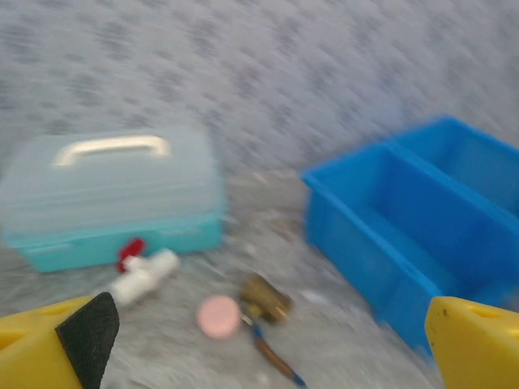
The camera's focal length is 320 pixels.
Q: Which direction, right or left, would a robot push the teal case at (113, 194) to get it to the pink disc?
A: right
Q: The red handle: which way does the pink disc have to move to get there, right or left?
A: left
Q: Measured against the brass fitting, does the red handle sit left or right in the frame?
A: left
